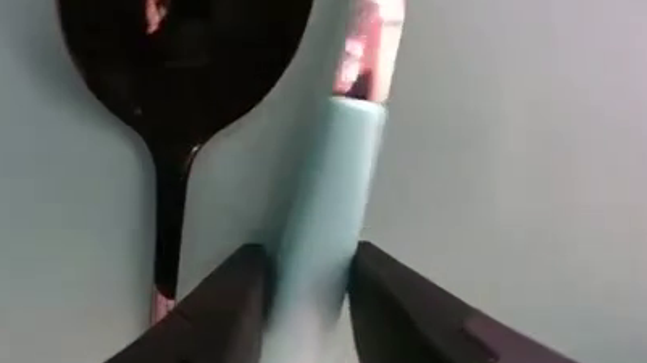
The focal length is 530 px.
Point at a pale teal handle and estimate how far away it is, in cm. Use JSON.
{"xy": [329, 200], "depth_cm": 9.4}
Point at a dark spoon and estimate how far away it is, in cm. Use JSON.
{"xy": [179, 65], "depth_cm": 8.5}
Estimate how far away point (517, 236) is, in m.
0.12
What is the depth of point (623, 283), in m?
0.13
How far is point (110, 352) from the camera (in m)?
0.10
